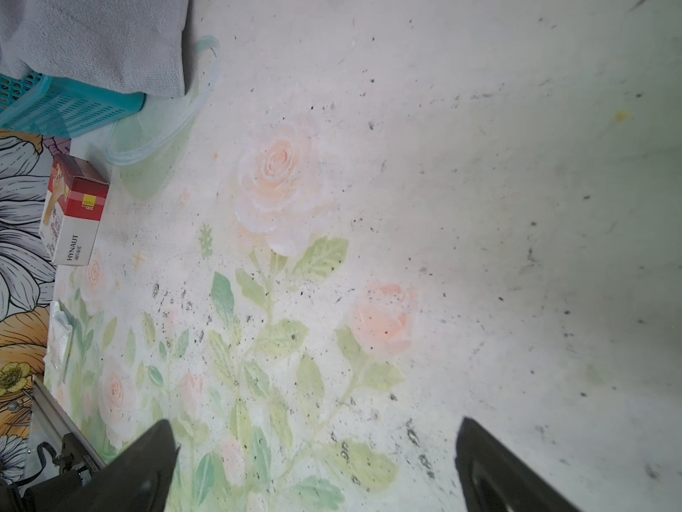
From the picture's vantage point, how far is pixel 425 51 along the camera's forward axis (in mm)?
197

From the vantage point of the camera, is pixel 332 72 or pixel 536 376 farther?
pixel 332 72

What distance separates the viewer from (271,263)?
0.243 m

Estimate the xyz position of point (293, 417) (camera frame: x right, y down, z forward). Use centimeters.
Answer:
(-3.8, 11.9, 21.8)

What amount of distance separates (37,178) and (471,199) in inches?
29.19

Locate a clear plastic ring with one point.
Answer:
(166, 128)

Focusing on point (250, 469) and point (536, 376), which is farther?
point (250, 469)

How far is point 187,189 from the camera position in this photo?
1.019 ft

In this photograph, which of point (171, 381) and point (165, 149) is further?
point (165, 149)

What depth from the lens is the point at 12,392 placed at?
0.492 m

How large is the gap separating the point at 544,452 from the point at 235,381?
0.225 m

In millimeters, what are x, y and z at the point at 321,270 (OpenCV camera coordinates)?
(-16, 11, 218)

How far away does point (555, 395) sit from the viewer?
0.149 metres

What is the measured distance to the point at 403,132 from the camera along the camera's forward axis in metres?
0.198

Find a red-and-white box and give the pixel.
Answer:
(72, 212)

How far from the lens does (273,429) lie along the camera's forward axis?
0.226 m

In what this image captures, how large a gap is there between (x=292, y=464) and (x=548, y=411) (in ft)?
0.574

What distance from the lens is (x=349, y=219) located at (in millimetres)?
211

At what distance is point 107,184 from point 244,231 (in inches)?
12.25
